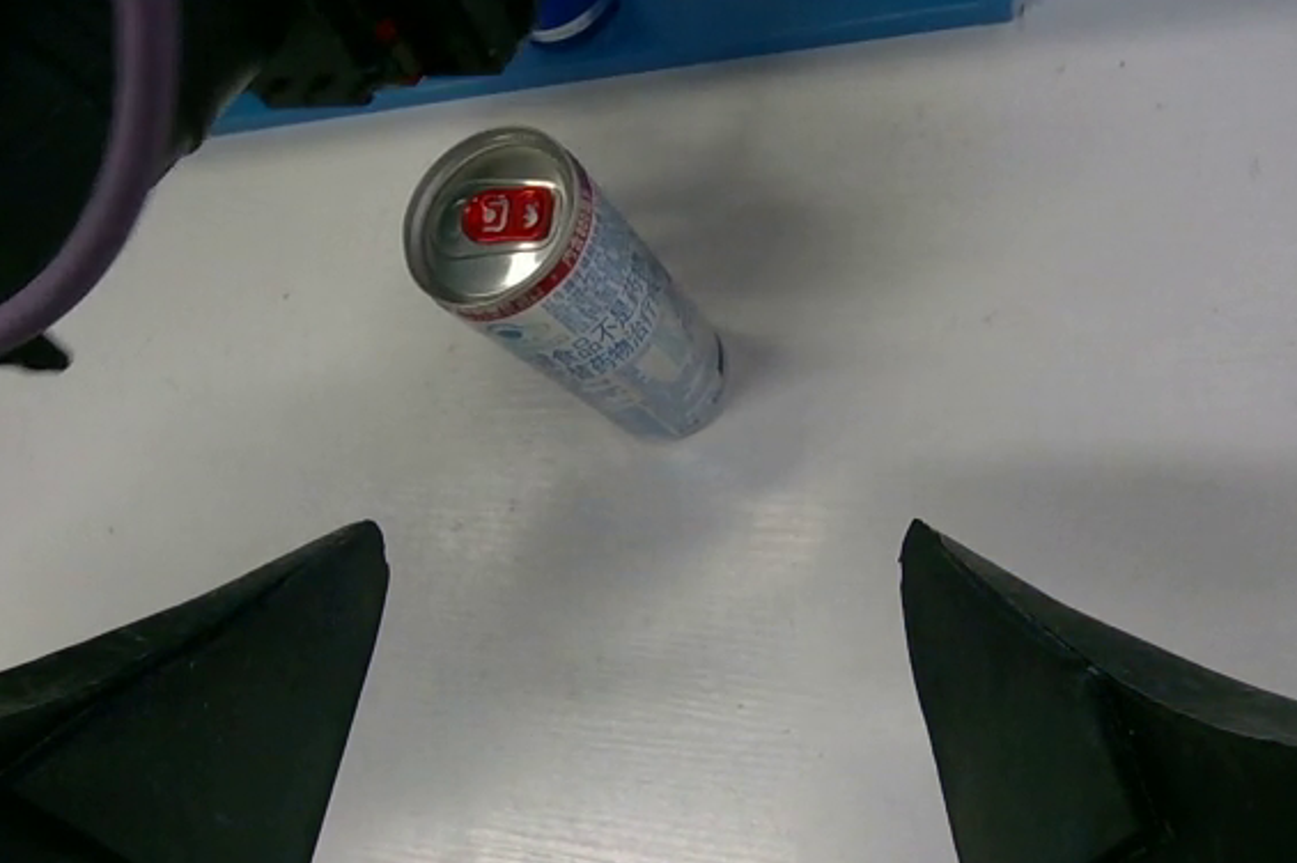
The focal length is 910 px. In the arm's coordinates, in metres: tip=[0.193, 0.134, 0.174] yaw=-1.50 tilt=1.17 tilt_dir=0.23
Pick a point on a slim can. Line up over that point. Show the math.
Slim can: at (522, 249)
Spot straight below the gripper: (840, 619)
Gap right in the image ≈ -0.048 m
Gap up in the image ≈ 0.083 m
Image right, in the arm's axes = (cos(yaw), sin(yaw)) = (cos(-1.50), sin(-1.50)) = (0.071, -0.997)
Image up, in the arm's axes = (-sin(yaw), cos(yaw)) = (0.997, 0.071)
Move = gap right * image right + gap up * image up = -0.048 * (0.071, -0.997) + 0.083 * (0.997, 0.071) = (0.079, 0.054) m
Goal = tip + move = (0.193, 0.134) + (0.079, 0.054) = (0.272, 0.188) m
Distance to move = sqrt(0.079^2 + 0.054^2) = 0.096 m
Lined up to begin with (within 0.02 m)? 0.096 >= 0.02, so no
